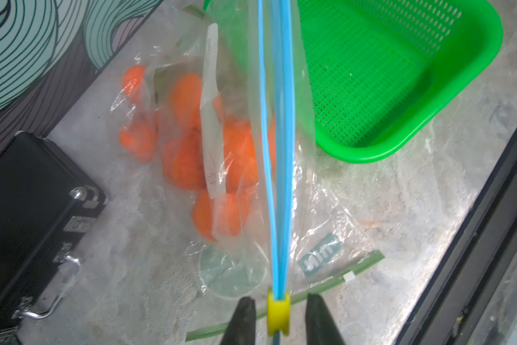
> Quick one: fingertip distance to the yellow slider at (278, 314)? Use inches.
0.3
